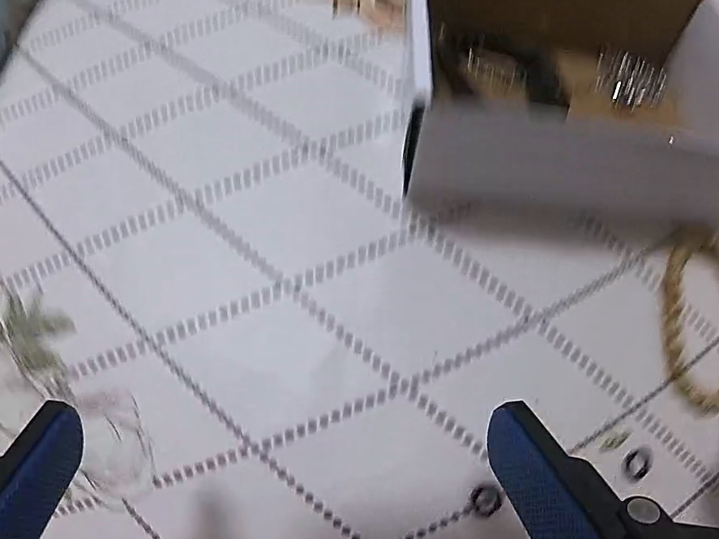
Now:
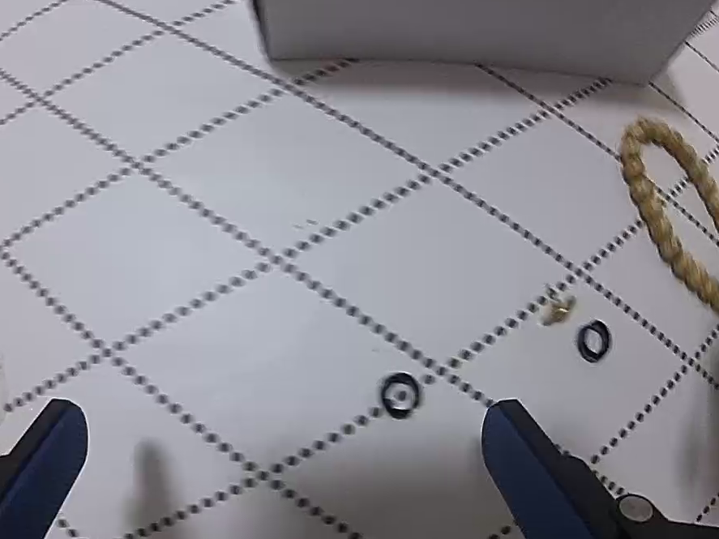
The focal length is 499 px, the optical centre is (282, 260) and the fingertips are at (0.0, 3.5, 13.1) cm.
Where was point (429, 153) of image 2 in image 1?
[535, 298]
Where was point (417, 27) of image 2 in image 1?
[540, 189]
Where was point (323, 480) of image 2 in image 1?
out of view
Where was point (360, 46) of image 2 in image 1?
[486, 195]
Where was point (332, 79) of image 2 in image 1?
[460, 223]
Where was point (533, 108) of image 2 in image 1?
[622, 258]
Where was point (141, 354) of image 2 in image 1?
[285, 453]
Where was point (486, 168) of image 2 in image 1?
[577, 315]
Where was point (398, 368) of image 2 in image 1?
[488, 478]
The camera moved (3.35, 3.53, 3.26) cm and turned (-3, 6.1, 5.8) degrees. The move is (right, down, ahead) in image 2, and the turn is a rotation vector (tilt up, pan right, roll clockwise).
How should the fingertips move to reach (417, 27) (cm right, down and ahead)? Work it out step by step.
Same point in image 1: (540, 189)
Lens distortion: too large to triangulate
Depth: about 16.5 cm
Right of the camera: about 5.0 cm
Down from the camera: about -8.6 cm
From the fingertips = (right, down, depth) - fingertips = (5.0, -8.6, 16.5) - (0.0, 3.5, 13.1) = (5.0, -12.1, 3.4) cm
Between the fingers? no
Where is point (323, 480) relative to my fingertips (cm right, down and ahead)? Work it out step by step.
Same point in image 1: out of view, so can't triangulate
Depth: about 14.0 cm
Right of the camera: about 1.3 cm
Down from the camera: about 6.6 cm
From the fingertips = (right, down, depth) - fingertips = (1.3, 6.6, 14.0) - (0.0, 3.5, 13.1) = (1.3, 3.1, 0.9) cm
Between the fingers? no
